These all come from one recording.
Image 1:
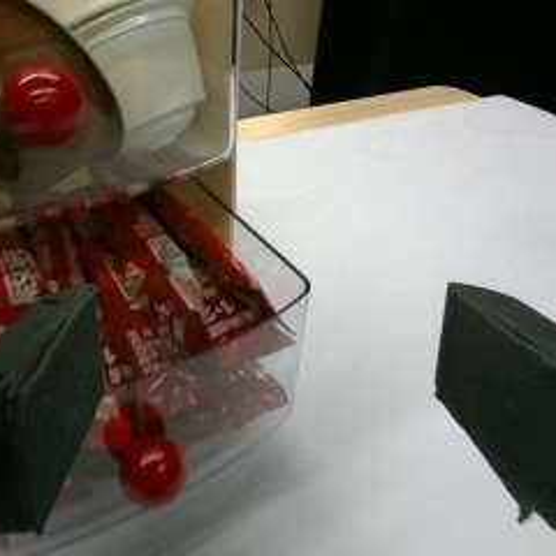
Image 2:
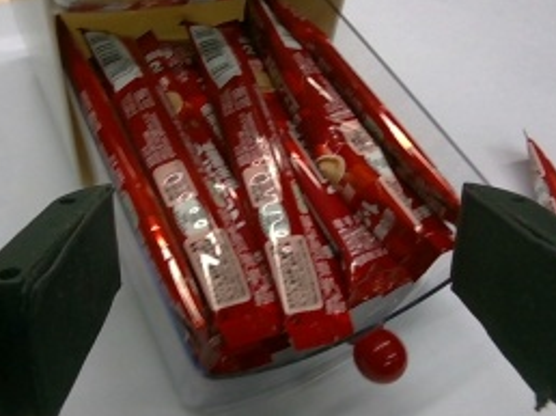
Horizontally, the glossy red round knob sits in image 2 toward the right.
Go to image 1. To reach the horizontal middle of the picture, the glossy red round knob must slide right.
